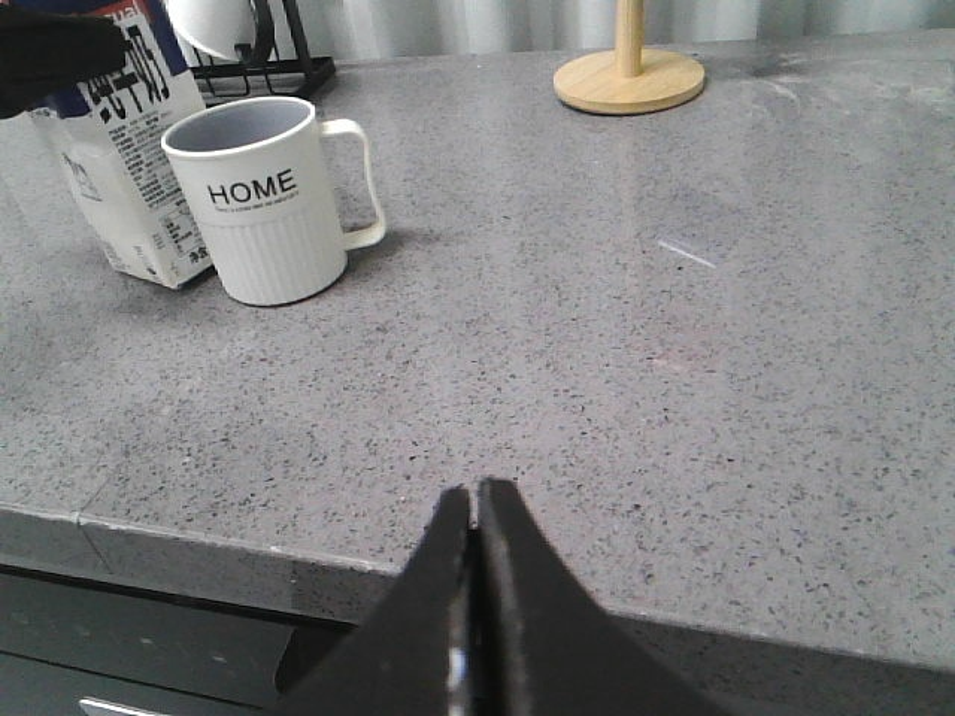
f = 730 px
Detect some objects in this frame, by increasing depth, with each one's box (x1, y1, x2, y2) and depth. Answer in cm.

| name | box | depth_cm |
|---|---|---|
| white mug | [161, 95, 386, 306] | 37.6 |
| wooden paper towel holder | [554, 0, 706, 115] | 63.0 |
| black wire rack | [190, 0, 336, 104] | 77.9 |

